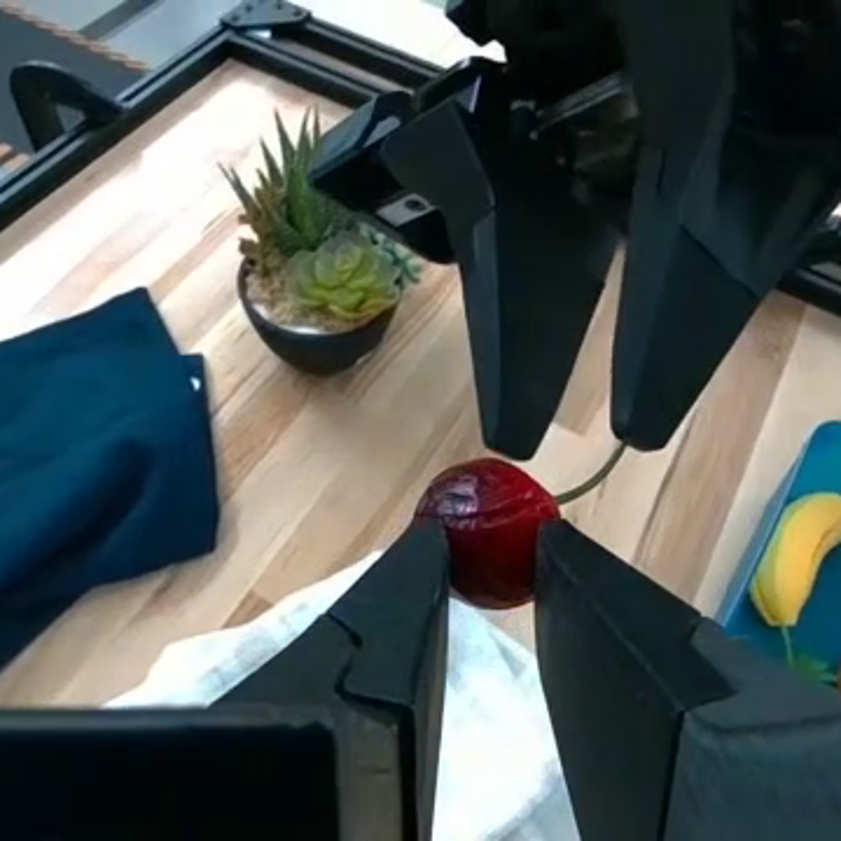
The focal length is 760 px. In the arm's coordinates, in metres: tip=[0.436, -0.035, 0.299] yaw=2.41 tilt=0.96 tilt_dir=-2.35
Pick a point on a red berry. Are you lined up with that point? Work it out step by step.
Red berry: pixel (494, 519)
Where the gripper would land if it went straight down: (502, 559)
Offset right in the picture ≈ -0.001 m
Offset up in the picture ≈ 0.004 m
Picture right, in the arm's axes = (cos(yaw), sin(yaw)) = (cos(2.41), sin(2.41)) = (-0.744, 0.668)
Picture up, in the arm's axes = (-sin(yaw), cos(yaw)) = (-0.668, -0.744)
Move = offset right × picture right + offset up × picture up = -0.001 × (-0.744, 0.668) + 0.004 × (-0.668, -0.744) = (-0.002, -0.004) m
Target = tip + move = (0.436, -0.035) + (-0.002, -0.004) = (0.434, -0.039) m
Distance to move = √((-0.002)² + (-0.004)²) = 0.004 m
Lined up (within 0.02 m)? 0.004 < 0.02, so yes
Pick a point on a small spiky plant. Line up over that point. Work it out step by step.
Small spiky plant: pixel (316, 258)
Where the gripper would land if it went straight down: (502, 559)
Offset right in the picture ≈ -0.065 m
Offset up in the picture ≈ 0.299 m
Picture right, in the arm's axes = (cos(yaw), sin(yaw)) = (cos(2.41), sin(2.41)) = (-0.744, 0.668)
Picture up, in the arm's axes = (-sin(yaw), cos(yaw)) = (-0.668, -0.744)
Move = offset right × picture right + offset up × picture up = -0.065 × (-0.744, 0.668) + 0.299 × (-0.668, -0.744) = (-0.151, -0.266) m
Target = tip + move = (0.436, -0.035) + (-0.151, -0.266) = (0.285, -0.301) m
Distance to move = √((-0.151)² + (-0.266)²) = 0.306 m
Already lined up (within 0.02 m)? 0.306 ≥ 0.02, so no
